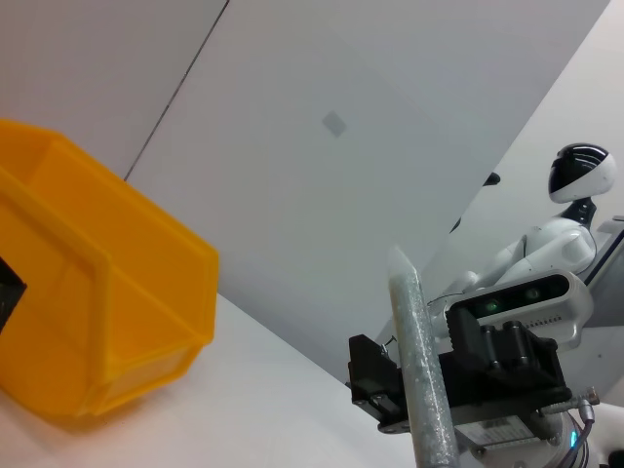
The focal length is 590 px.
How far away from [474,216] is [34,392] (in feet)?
7.109

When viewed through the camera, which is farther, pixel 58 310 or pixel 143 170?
pixel 143 170

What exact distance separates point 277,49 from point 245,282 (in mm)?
310

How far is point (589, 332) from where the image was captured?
5.950 feet

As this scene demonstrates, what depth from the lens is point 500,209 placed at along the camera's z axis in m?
2.340

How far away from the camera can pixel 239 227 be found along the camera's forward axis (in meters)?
0.802

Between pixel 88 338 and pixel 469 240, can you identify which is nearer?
pixel 88 338

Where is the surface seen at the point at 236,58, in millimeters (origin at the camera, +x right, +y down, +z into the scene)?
(-89, -230, 769)

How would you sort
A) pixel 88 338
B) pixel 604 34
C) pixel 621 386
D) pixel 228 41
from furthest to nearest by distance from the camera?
1. pixel 604 34
2. pixel 621 386
3. pixel 228 41
4. pixel 88 338

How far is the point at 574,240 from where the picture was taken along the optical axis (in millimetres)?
1723

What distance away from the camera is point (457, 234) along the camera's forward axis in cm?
237.5

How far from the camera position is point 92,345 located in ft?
1.125

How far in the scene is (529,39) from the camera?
731mm

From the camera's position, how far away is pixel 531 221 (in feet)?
7.657

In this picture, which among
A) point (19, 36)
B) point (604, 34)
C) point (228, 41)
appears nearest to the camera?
point (19, 36)

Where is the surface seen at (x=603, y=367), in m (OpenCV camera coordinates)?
(0.907, 0.399, 1.827)

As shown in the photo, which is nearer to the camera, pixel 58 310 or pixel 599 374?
pixel 58 310

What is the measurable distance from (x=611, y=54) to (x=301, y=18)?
75.38 inches

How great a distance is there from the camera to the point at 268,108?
0.776 metres

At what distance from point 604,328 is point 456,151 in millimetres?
1328

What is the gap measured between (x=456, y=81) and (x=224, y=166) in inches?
12.46

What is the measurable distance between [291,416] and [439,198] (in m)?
0.353

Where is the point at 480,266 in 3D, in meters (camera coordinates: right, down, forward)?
(0.697, 0.122, 2.378)
